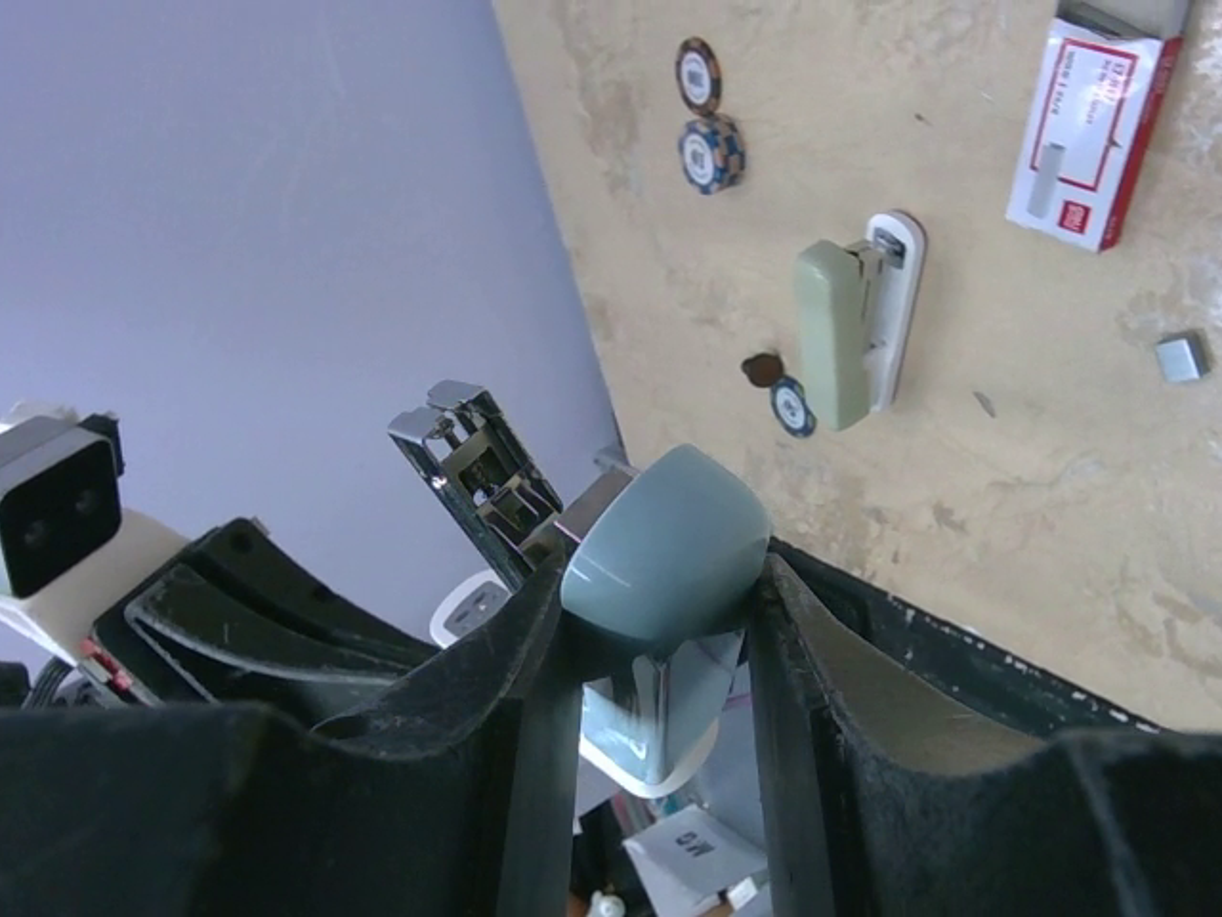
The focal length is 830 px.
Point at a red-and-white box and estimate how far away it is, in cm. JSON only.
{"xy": [1114, 37], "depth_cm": 25.0}
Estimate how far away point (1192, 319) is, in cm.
27.7
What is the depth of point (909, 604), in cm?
48.7
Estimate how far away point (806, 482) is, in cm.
53.2
